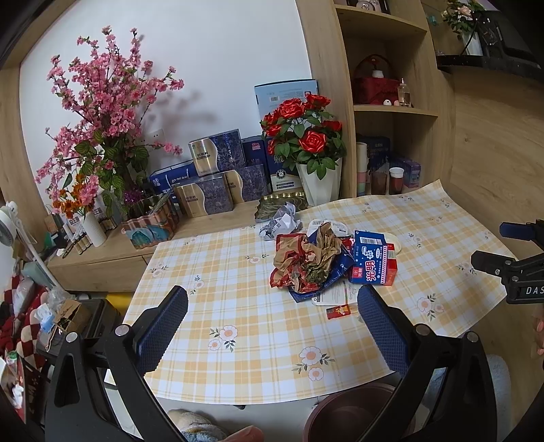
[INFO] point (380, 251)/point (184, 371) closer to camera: point (184, 371)
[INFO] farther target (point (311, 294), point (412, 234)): point (412, 234)
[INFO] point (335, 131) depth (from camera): 64.5 cm
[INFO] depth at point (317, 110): 60.2 cm
